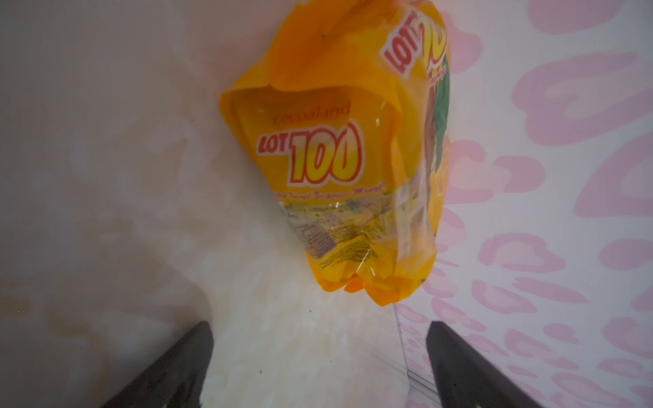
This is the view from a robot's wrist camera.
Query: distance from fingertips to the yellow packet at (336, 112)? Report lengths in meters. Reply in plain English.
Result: Right now, the yellow packet at (336, 112) is 0.082 m from the gripper tips.
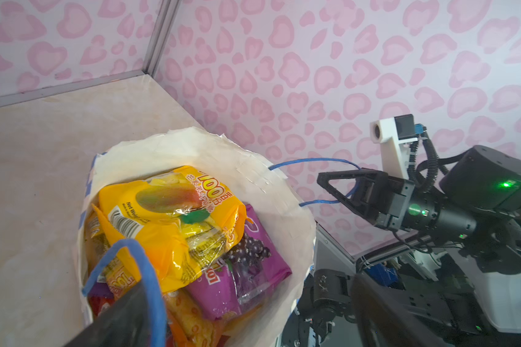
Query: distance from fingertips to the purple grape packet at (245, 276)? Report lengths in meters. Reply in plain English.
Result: Right now, the purple grape packet at (245, 276) is 0.201 m from the gripper tips.
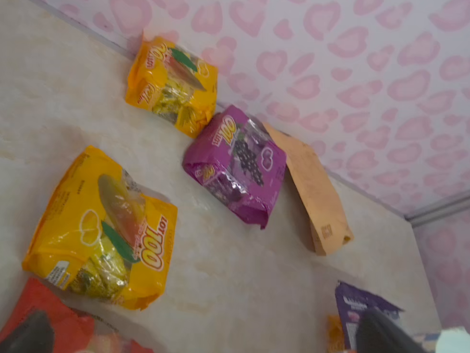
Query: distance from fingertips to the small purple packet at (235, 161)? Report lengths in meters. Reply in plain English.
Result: Right now, the small purple packet at (235, 161) is 0.422 m from the gripper tips.
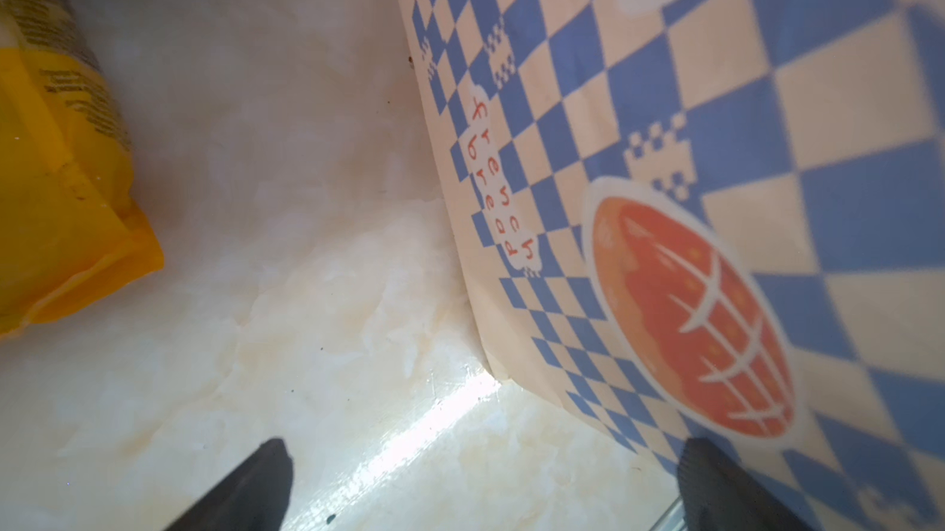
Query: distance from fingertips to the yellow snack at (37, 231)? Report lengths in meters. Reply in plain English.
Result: Right now, the yellow snack at (37, 231) is 0.159 m from the gripper tips.
